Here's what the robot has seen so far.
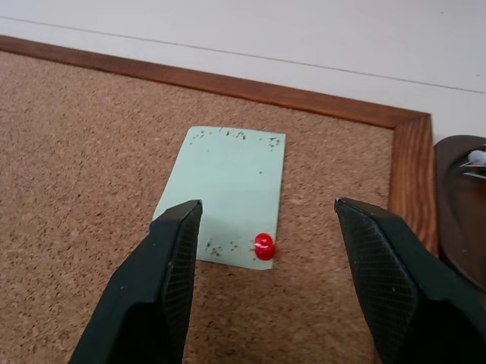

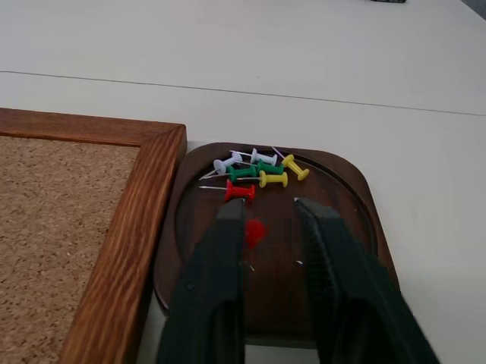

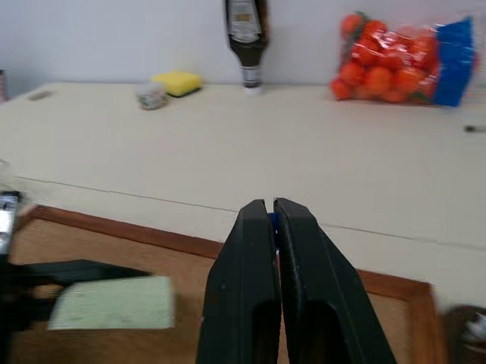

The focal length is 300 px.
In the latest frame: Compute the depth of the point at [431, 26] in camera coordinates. 19.1 inches or so.
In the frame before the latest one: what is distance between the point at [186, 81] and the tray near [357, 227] 6.1 inches or so.
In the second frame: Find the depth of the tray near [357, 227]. Its depth is about 5.1 inches.
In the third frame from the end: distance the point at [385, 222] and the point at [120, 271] I'd say 2.7 inches.
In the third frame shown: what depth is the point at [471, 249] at Its depth is about 9.7 inches.
